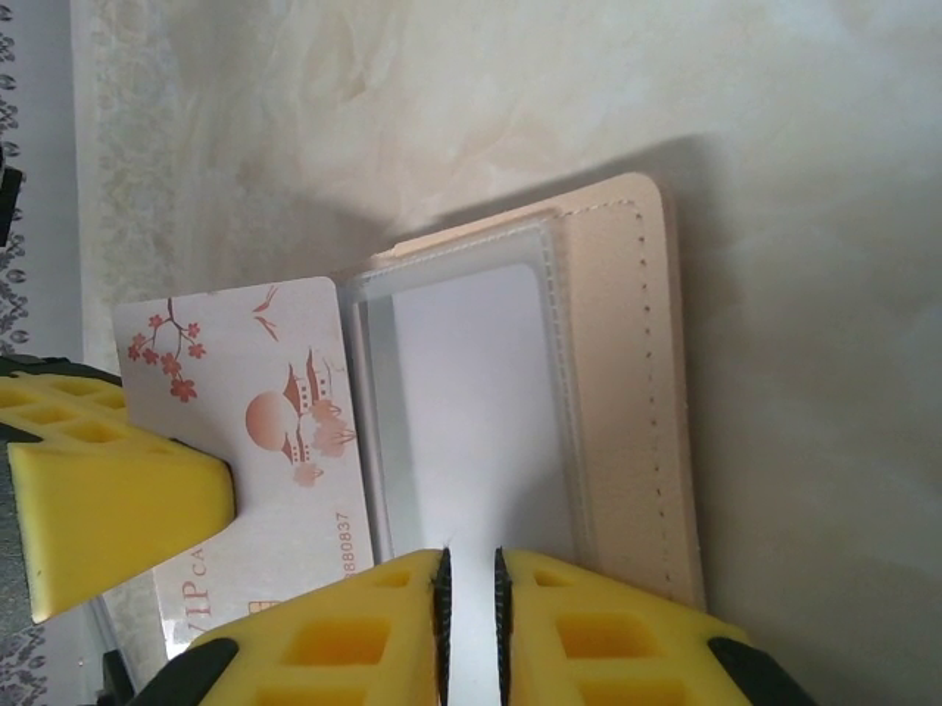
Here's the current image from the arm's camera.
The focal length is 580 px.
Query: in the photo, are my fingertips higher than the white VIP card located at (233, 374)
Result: no
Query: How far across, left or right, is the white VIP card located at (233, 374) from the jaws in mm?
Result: left 52 millimeters
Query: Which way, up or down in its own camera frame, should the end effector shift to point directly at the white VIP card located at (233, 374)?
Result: up
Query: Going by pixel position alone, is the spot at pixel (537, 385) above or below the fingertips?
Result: above
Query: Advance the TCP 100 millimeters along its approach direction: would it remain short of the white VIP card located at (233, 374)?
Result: no
